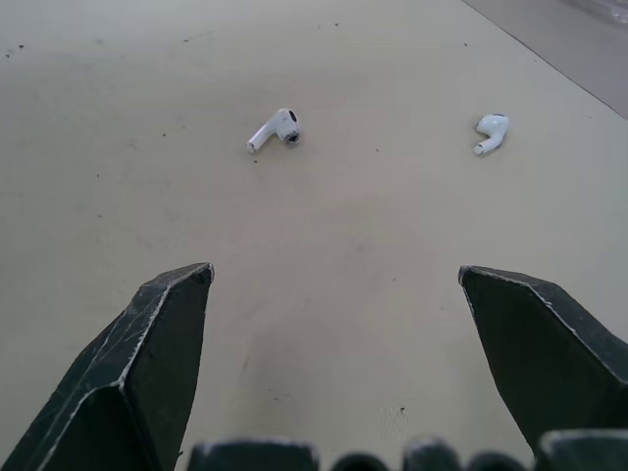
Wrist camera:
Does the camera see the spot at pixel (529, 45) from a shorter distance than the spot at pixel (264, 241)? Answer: no
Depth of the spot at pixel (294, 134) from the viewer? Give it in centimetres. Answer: In this image, the depth of the spot at pixel (294, 134) is roughly 18.0 centimetres.
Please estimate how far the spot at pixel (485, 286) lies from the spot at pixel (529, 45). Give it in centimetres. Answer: As the crow flies, the spot at pixel (485, 286) to the spot at pixel (529, 45) is 25.1 centimetres.
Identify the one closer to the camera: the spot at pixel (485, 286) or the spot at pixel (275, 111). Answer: In the depth comparison of the spot at pixel (485, 286) and the spot at pixel (275, 111), the closer one is the spot at pixel (485, 286).
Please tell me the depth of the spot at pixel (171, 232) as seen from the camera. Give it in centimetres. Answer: From the viewpoint of this photo, the spot at pixel (171, 232) is 14.6 centimetres away.
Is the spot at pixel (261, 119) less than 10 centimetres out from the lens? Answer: no
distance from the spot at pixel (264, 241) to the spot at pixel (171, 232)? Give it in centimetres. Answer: From the spot at pixel (264, 241) to the spot at pixel (171, 232) it is 3.6 centimetres.
